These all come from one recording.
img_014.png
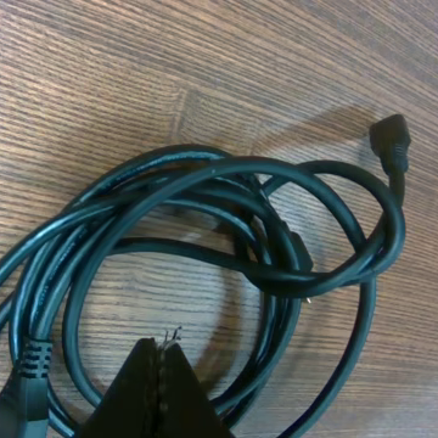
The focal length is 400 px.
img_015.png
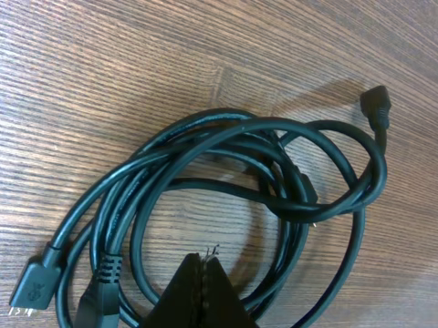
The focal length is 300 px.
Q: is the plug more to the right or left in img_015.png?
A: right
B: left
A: A
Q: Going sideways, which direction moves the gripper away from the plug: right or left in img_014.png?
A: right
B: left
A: B
